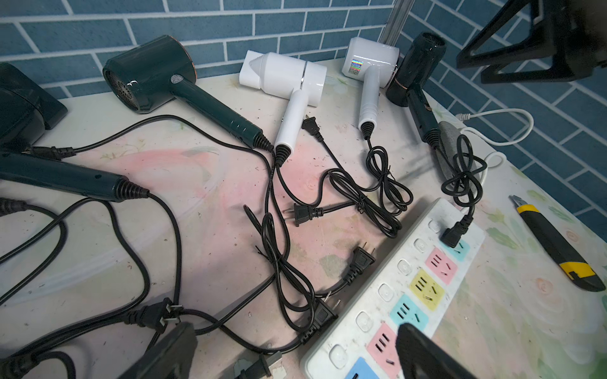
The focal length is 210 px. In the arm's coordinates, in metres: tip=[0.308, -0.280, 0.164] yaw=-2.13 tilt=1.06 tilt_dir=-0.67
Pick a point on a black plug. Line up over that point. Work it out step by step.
Black plug: pixel (452, 236)
Going straight down, the gripper lands at: (269, 341)
Error right in the image ~ 0.225 m
Error up in the image ~ 0.106 m
Image right, in the arm's axes = (cos(yaw), sin(yaw)) = (cos(-2.13), sin(-2.13)) = (-0.531, -0.848)
Image up, in the arm's axes = (-sin(yaw), cos(yaw)) = (0.848, -0.531)
Move = error right * image right + error up * image up = 0.225 * (-0.531, -0.848) + 0.106 * (0.848, -0.531) = (-0.030, -0.247) m
New position = tip + move = (0.308, -0.280) + (-0.030, -0.247) = (0.278, -0.527) m
Length of the move = sqrt((-0.030)**2 + (-0.247)**2) = 0.249 m
Lined up to begin with (within 0.02 m)? 0.249 >= 0.02, so no
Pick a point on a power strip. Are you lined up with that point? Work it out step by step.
Power strip: pixel (409, 290)
Going straight down, the gripper lands at: (269, 341)
Error right in the image ~ 0.153 m
Error up in the image ~ 0.045 m
Image right, in the arm's axes = (cos(yaw), sin(yaw)) = (cos(-2.13), sin(-2.13)) = (-0.531, -0.848)
Image up, in the arm's axes = (-sin(yaw), cos(yaw)) = (0.848, -0.531)
Move = error right * image right + error up * image up = 0.153 * (-0.531, -0.848) + 0.045 * (0.848, -0.531) = (-0.043, -0.154) m
New position = tip + move = (0.308, -0.280) + (-0.043, -0.154) = (0.265, -0.434) m
Length of the move = sqrt((-0.043)**2 + (-0.154)**2) = 0.160 m
Lined up (within 0.02 m)? 0.160 >= 0.02, so no
